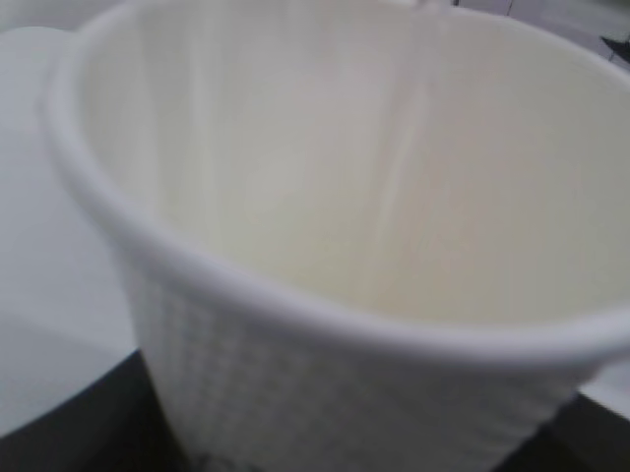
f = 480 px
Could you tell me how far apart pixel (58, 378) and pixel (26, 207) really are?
135 mm
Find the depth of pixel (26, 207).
301 mm
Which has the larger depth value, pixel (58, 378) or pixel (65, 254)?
Pixel (65, 254)
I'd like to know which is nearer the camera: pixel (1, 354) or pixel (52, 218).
Pixel (1, 354)
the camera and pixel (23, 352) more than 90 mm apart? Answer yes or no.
Yes
